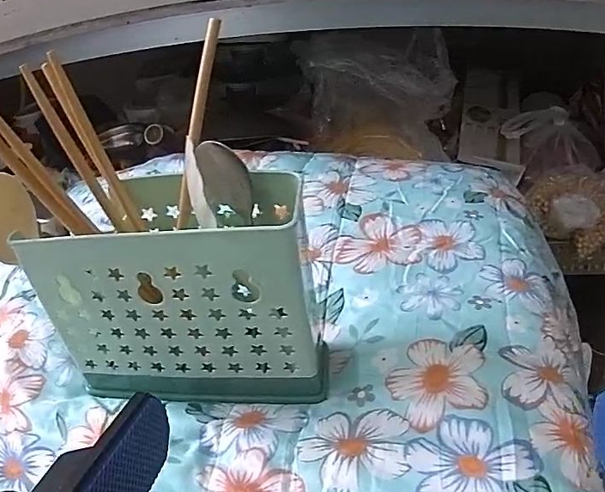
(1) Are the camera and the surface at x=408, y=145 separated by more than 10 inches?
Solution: yes
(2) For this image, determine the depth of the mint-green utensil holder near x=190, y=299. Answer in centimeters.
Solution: Its depth is about 30.7 centimeters.
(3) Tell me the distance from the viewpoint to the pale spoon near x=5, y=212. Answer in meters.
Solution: The camera is 0.312 meters from the pale spoon near x=5, y=212.
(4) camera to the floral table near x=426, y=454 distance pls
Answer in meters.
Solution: 0.290 meters.
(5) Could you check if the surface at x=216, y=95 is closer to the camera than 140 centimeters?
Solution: yes
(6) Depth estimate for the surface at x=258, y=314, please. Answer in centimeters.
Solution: Roughly 31.0 centimeters from the viewpoint.
